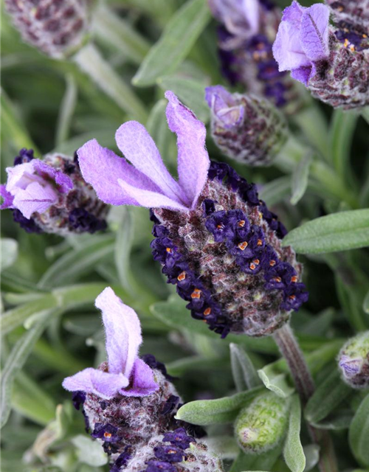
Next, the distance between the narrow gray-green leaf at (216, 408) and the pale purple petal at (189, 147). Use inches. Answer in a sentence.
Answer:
A straight line from the narrow gray-green leaf at (216, 408) to the pale purple petal at (189, 147) would be 1.6 inches long.
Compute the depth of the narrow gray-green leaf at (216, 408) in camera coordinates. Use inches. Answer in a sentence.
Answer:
From the lens, the narrow gray-green leaf at (216, 408) is about 6.0 inches away.
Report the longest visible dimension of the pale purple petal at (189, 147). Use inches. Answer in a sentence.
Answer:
The actual length of the pale purple petal at (189, 147) is close to 0.6 inches.
